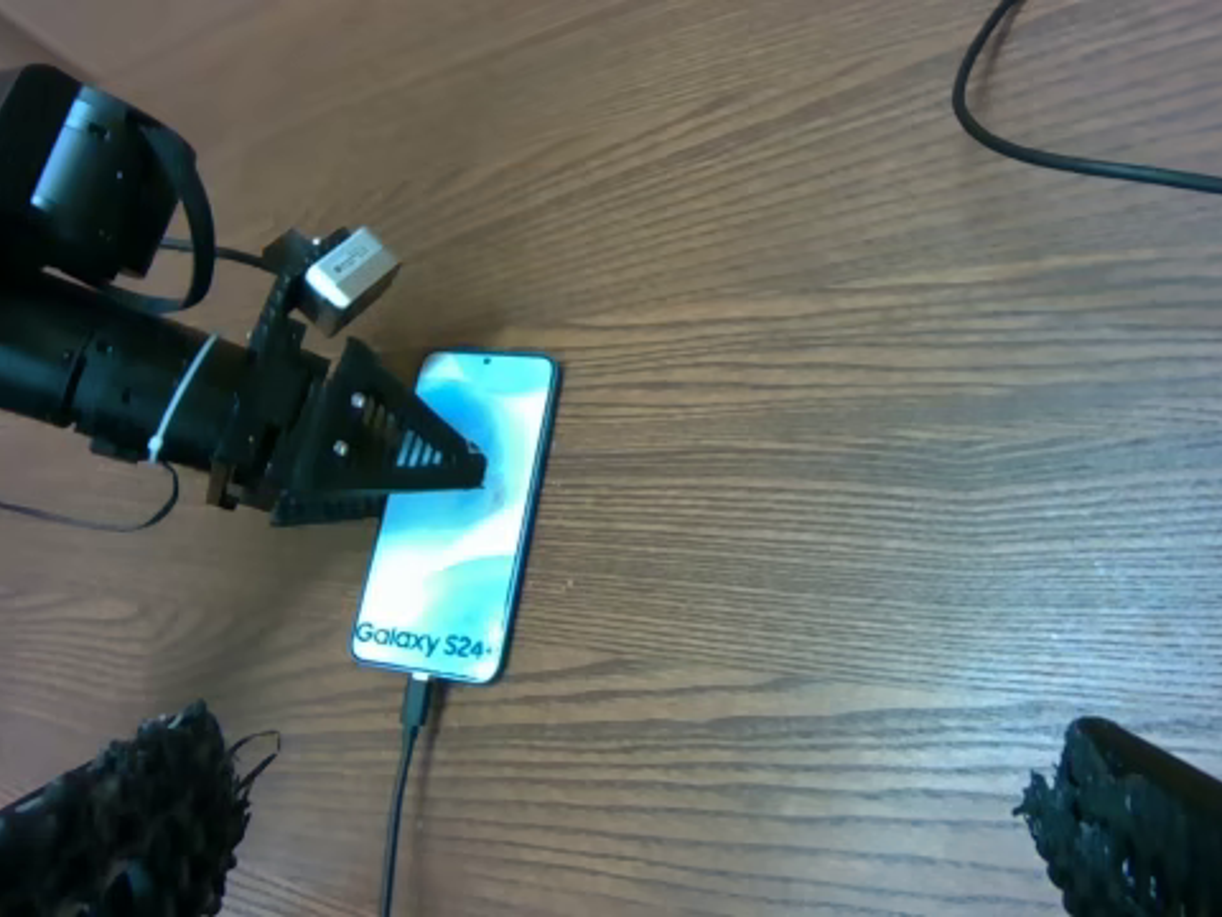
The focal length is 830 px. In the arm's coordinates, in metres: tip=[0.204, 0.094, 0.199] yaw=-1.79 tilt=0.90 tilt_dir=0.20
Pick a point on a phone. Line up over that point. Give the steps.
Phone: at (454, 533)
Where the gripper would land: (956, 769)
Offset right in the image: about -0.219 m
Offset up in the image: about 0.107 m
Image right, in the arm's axes = (cos(yaw), sin(yaw)) = (cos(-1.79), sin(-1.79)) = (-0.217, -0.976)
Image up, in the arm's axes = (-sin(yaw), cos(yaw)) = (0.976, -0.217)
Move = offset right * image right + offset up * image up = -0.219 * (-0.217, -0.976) + 0.107 * (0.976, -0.217) = (0.152, 0.191) m
Target = tip + move = (0.204, 0.094) + (0.152, 0.191) = (0.356, 0.285) m
Distance to move = sqrt(0.152^2 + 0.191^2) = 0.244 m
Lined up before the move (within 0.02 m)? 0.244 >= 0.02, so no
